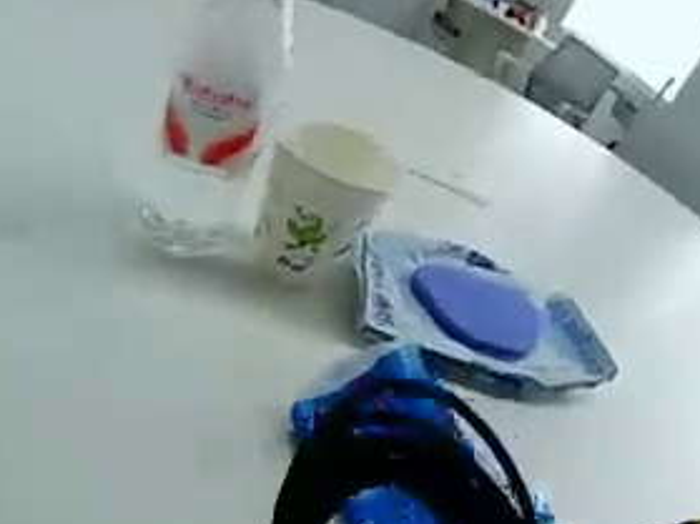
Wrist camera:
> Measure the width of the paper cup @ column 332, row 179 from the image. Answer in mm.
That'd be about 60 millimeters.
